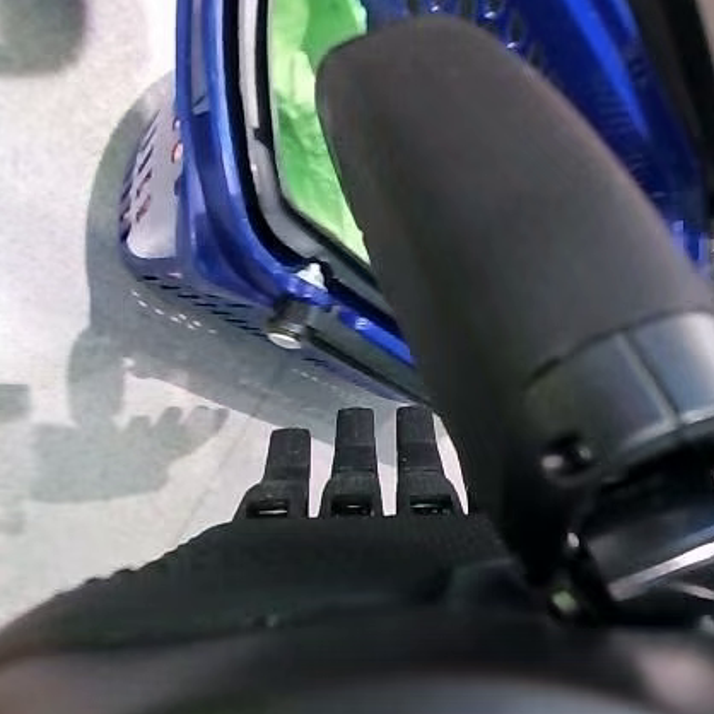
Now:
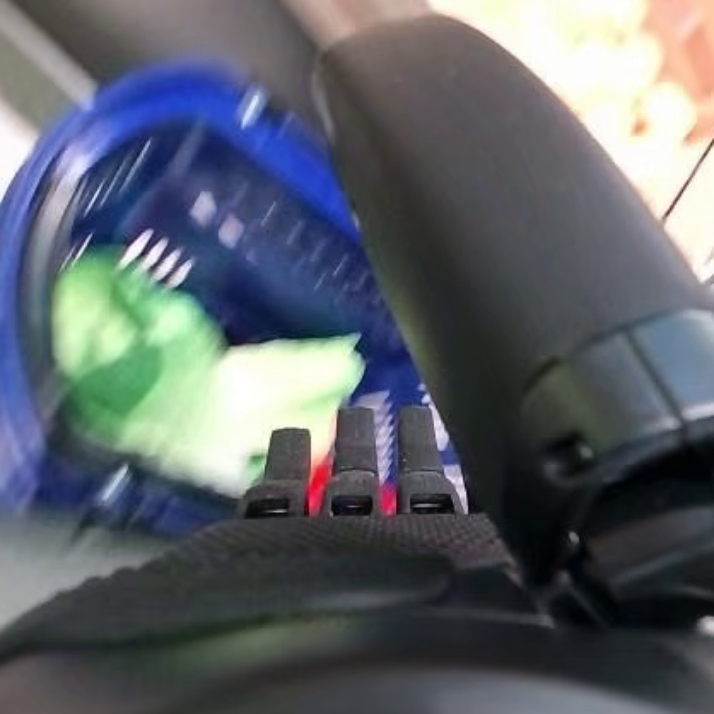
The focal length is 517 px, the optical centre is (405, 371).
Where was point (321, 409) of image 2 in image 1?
hidden
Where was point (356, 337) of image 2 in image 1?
hidden
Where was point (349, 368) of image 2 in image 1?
hidden
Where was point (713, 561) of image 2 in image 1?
on the gripper
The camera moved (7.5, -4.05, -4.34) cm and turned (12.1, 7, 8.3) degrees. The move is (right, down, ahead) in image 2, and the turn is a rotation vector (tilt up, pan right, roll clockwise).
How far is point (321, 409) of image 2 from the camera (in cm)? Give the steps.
In image 1: hidden, so can't triangulate
Depth ≈ 54.9 cm
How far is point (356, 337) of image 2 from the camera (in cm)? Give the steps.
In image 1: hidden, so can't triangulate
Depth ≈ 58.6 cm
